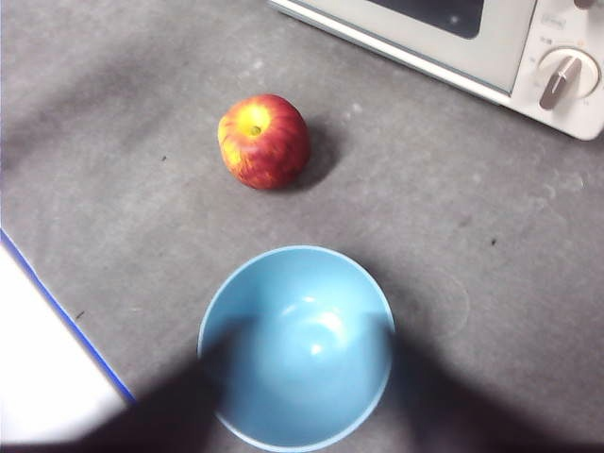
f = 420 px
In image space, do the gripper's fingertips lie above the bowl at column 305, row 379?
Yes.
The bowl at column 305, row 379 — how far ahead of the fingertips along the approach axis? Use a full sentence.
The fingertips would draw even with the bowl at column 305, row 379 after a forward move of 4.8 inches.
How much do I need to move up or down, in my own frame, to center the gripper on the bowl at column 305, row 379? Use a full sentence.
Viewed through the wrist-mounted camera, the bowl at column 305, row 379 is displaced vertically from the gripper's boresight by 5.0 inches down.
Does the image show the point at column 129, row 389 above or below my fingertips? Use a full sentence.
In the image, the point at column 129, row 389 is below the fingertips.
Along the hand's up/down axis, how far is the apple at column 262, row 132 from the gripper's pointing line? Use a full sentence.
On the wrist cam picture, the apple at column 262, row 132 is away from where the fingers aim, vertically, by 0.8 inches up.
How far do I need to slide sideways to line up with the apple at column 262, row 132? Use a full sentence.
The horizontal offset in the image from the tool tip to the apple at column 262, row 132 is 1.4 inches left.
